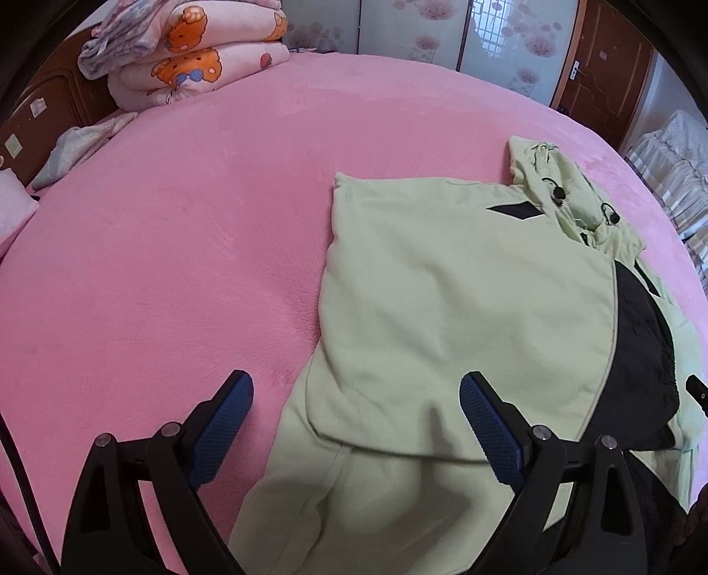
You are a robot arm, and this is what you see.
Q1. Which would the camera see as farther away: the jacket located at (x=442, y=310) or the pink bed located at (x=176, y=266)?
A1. the pink bed

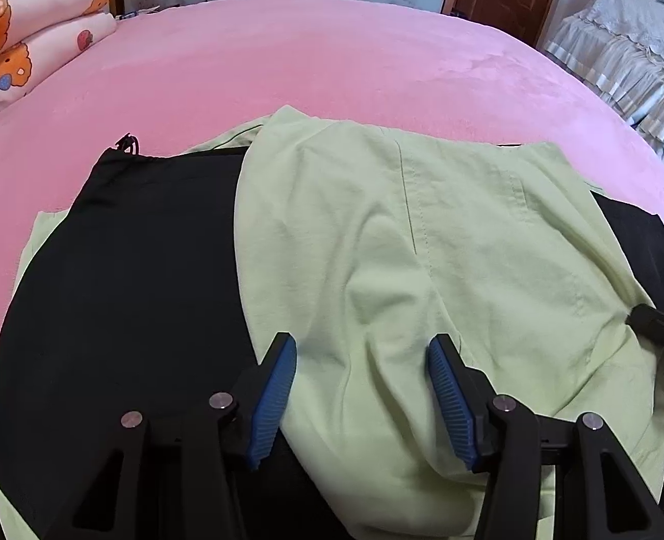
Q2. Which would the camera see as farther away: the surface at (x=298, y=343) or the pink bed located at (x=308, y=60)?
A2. the pink bed located at (x=308, y=60)

